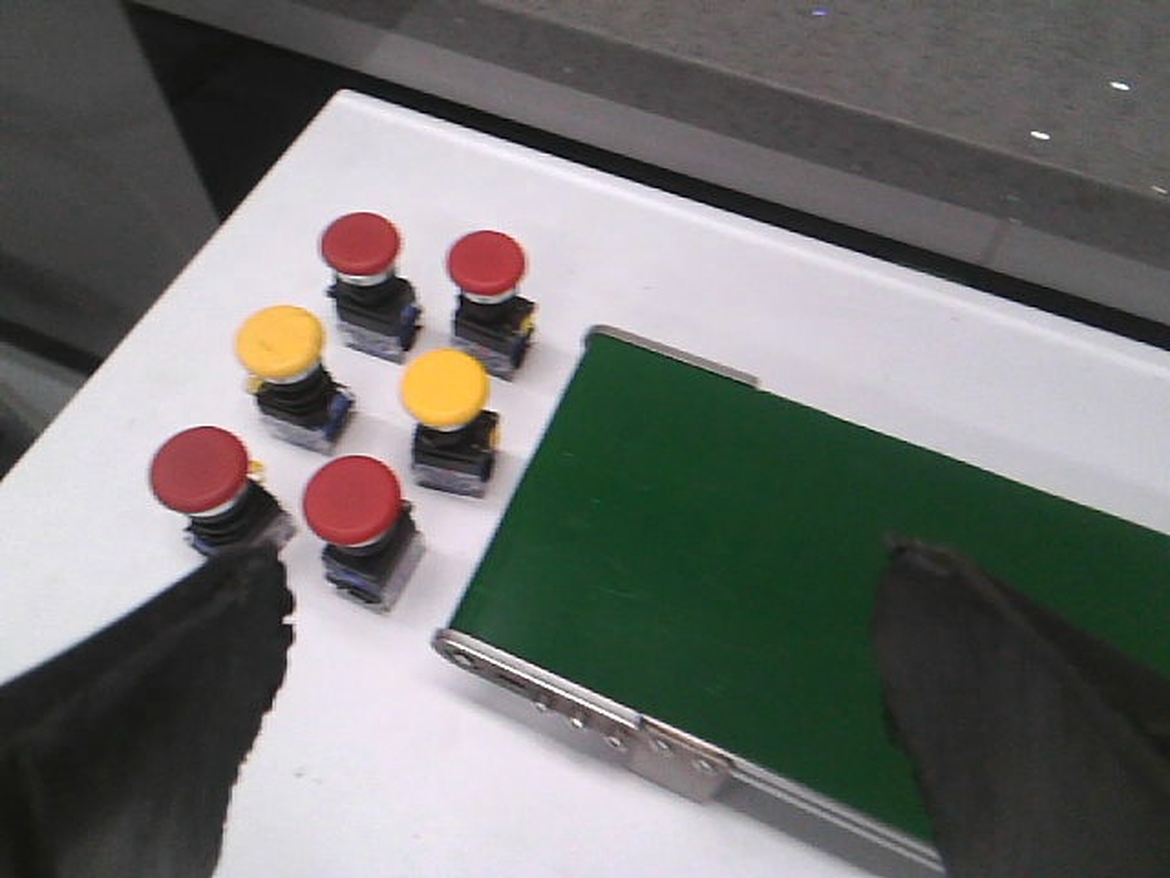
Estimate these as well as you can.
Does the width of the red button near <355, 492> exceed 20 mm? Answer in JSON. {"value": true}
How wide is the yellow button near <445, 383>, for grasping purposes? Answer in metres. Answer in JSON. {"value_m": 0.037}
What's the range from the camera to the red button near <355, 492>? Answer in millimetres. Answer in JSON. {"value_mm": 351}
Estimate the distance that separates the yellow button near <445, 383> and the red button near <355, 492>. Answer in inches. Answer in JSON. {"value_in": 2.4}
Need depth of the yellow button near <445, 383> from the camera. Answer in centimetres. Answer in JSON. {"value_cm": 37.9}
